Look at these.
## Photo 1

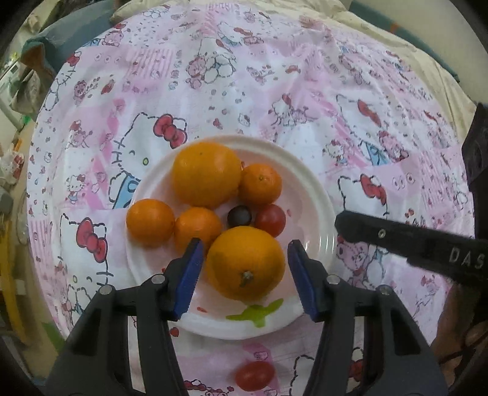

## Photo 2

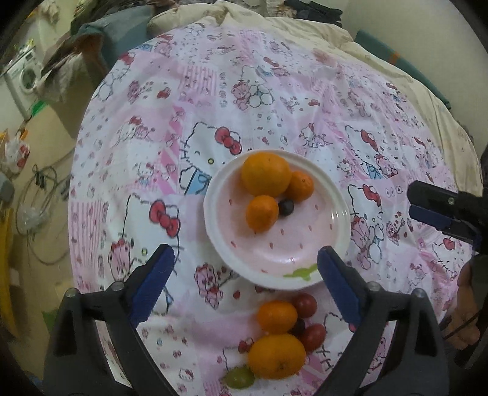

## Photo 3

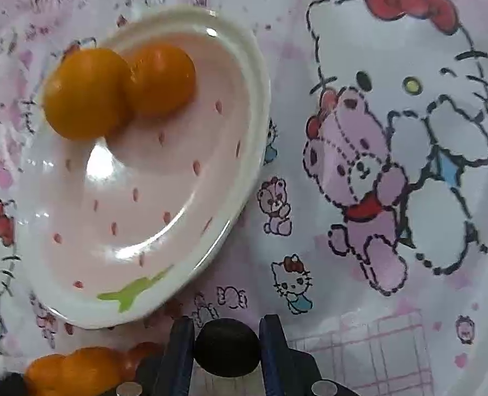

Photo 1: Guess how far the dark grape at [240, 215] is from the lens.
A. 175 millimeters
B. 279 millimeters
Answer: A
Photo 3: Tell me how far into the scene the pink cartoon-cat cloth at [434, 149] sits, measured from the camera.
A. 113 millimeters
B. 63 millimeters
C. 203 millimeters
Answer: A
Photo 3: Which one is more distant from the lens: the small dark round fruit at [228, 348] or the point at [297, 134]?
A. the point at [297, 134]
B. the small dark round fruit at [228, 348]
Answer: A
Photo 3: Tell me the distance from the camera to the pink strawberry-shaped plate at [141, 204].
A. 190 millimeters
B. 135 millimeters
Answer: A
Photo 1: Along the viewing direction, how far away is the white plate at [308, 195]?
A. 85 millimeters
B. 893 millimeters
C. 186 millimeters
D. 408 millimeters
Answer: C
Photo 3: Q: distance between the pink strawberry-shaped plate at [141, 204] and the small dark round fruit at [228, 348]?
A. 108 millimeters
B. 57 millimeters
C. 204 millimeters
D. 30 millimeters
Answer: A
